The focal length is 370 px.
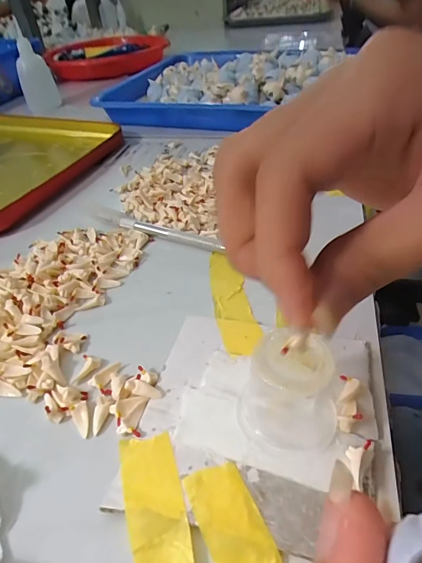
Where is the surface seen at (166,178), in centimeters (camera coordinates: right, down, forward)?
(-3.7, -8.6, 31.2)

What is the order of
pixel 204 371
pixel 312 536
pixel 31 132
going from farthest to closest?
pixel 31 132 > pixel 204 371 > pixel 312 536

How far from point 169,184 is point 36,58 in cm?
32.6

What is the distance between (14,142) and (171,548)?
444mm

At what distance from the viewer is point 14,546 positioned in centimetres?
12.6

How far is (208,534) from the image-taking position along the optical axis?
12.0cm

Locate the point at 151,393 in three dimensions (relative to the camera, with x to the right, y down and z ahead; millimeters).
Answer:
(-26, 49, 163)

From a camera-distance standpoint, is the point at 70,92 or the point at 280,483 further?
the point at 70,92

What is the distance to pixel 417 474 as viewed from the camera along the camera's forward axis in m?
0.267

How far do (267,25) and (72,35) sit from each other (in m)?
0.454

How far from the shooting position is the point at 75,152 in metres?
0.394

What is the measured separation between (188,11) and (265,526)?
1.214 m

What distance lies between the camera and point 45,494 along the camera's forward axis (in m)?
0.138

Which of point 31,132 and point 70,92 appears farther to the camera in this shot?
point 70,92

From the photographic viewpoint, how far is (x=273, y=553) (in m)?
0.117

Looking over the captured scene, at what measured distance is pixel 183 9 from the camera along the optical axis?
101.7 cm

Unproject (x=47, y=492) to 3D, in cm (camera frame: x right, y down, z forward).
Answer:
(-6.0, 7.8, 13.8)

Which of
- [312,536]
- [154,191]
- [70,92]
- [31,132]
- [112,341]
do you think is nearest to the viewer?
[312,536]

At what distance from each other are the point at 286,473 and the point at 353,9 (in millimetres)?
1269

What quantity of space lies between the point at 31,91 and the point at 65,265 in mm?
382

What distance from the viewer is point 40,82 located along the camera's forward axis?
49.1cm

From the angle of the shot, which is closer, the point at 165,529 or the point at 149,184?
the point at 165,529

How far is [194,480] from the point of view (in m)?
0.133
